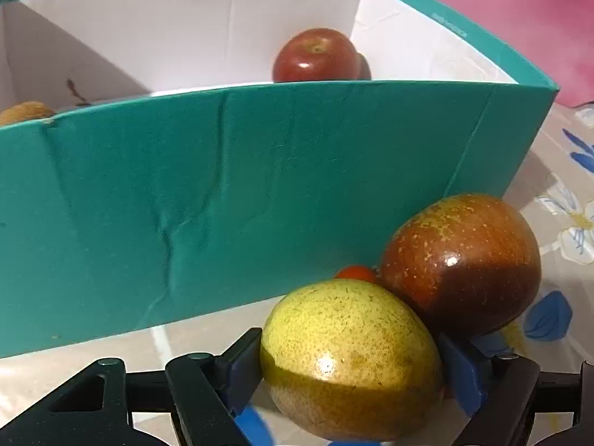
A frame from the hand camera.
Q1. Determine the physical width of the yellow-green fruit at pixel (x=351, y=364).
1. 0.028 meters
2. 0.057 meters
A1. 2

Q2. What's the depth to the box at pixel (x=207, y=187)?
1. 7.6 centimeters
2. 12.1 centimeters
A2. 2

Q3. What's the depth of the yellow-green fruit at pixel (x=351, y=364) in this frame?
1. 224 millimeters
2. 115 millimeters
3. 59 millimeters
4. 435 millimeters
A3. 2

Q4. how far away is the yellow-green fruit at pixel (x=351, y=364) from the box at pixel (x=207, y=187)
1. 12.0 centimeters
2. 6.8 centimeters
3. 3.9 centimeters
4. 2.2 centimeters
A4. 2

